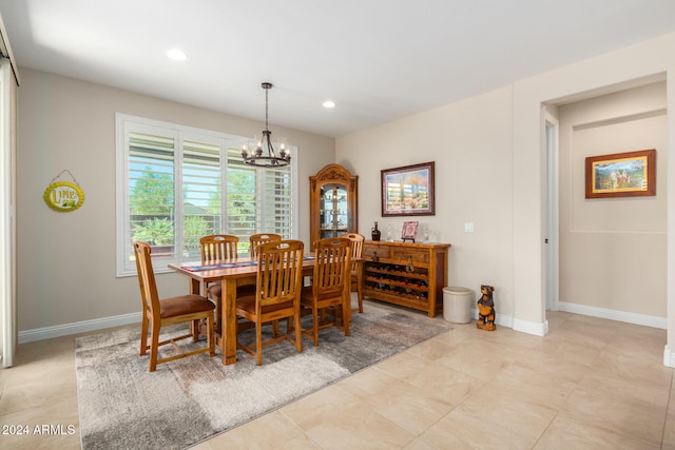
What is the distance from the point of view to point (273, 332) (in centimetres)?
336

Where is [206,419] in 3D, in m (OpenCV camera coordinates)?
(-0.79, 1.17, 1.99)

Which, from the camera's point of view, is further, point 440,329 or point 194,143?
point 194,143

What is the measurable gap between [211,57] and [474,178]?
3.18 m

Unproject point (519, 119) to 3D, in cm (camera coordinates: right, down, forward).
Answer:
(198, -115, 362)

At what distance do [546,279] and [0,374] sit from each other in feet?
18.9

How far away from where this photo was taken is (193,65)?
3.22 meters

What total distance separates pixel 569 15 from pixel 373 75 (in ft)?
5.48

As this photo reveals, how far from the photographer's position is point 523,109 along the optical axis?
358cm

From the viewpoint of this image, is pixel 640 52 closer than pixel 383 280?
Yes

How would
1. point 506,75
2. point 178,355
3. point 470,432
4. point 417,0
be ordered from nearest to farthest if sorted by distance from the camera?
point 470,432, point 417,0, point 178,355, point 506,75

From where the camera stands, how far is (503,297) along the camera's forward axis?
3822 millimetres

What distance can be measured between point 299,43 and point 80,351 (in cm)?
337

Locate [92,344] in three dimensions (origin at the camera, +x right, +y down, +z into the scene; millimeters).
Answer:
(-2360, 1147, 3199)

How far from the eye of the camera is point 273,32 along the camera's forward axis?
2.65 m

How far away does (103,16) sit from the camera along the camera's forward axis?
2455mm

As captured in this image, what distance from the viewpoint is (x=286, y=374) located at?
8.44 feet

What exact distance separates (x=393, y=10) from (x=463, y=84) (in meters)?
1.67

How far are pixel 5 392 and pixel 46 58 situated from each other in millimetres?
2868

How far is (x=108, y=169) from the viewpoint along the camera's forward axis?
12.2 ft

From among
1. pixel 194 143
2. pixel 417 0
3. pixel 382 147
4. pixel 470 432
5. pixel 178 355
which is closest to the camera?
pixel 470 432

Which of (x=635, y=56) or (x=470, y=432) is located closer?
(x=470, y=432)

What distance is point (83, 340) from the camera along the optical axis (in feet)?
10.8
